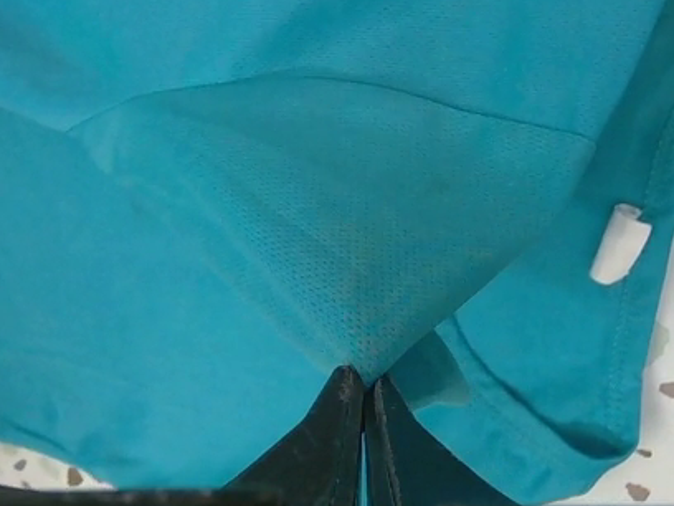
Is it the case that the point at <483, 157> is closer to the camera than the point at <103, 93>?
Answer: yes
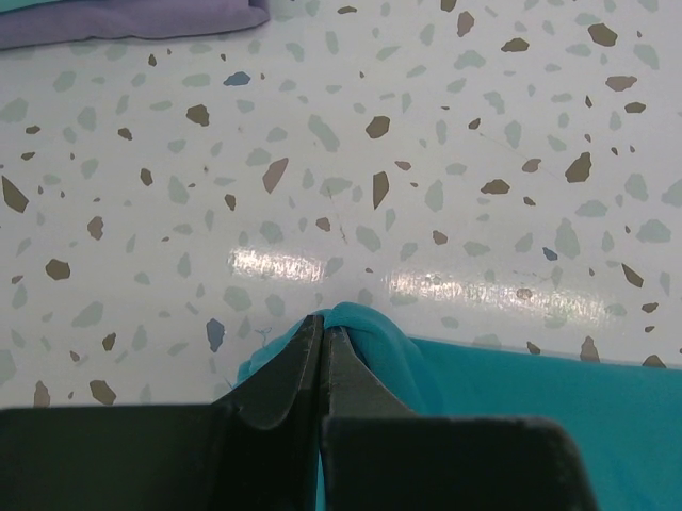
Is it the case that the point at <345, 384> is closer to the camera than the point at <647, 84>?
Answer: yes
